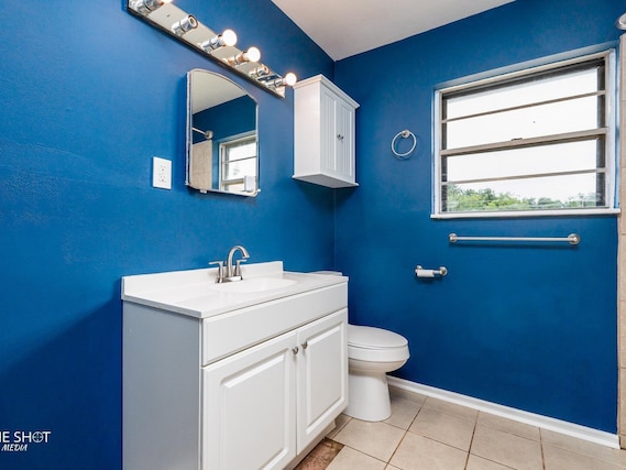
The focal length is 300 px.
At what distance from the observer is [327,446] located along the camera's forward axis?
1.51 metres

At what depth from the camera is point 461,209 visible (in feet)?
6.65

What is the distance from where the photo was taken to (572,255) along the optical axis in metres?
1.64

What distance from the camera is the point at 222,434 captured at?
37.2 inches

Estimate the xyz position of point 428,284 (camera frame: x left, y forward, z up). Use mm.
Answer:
(-784, 2037, -335)

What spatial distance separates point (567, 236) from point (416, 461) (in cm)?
142

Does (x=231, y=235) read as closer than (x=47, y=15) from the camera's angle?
No

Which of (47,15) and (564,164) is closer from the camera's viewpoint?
(47,15)

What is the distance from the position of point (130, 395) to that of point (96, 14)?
4.53 ft

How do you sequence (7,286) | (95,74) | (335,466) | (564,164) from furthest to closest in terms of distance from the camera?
(564,164)
(335,466)
(95,74)
(7,286)

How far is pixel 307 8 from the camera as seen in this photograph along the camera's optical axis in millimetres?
1864

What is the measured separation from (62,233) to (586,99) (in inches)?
103

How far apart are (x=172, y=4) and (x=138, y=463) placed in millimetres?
1790

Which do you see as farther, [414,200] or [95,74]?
[414,200]

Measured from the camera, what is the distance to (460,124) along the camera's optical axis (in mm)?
2057

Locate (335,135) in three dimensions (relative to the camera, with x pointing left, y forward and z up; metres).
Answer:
(-0.15, 2.03, 0.67)

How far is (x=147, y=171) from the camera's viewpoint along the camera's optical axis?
1212 millimetres

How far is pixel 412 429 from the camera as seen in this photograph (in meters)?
1.65

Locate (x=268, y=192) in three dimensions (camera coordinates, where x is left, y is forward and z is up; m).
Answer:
(0.26, 1.80, 0.26)

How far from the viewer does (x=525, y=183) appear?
6.04ft

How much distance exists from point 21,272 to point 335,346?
1.26 metres

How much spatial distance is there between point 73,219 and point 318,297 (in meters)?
0.99

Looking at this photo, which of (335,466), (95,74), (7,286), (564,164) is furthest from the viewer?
(564,164)
